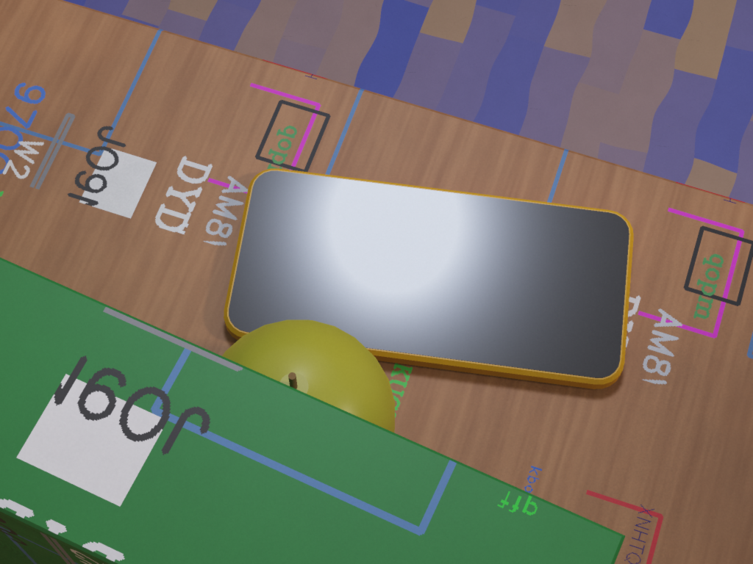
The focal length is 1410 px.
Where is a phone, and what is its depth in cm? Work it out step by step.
Position in the image: (437, 275)
Endpoints: (235, 251), (628, 303)
Size in the image = √((628 − 235)² + (303 − 251)²) = 396 px
Actual size ≈ 15.2 cm
Depth = focal length × actual size / size in the image = 1410 × 15.2 / 396 = 54.1 cm
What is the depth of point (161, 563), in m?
0.33
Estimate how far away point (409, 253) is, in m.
0.55
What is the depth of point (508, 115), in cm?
160.6
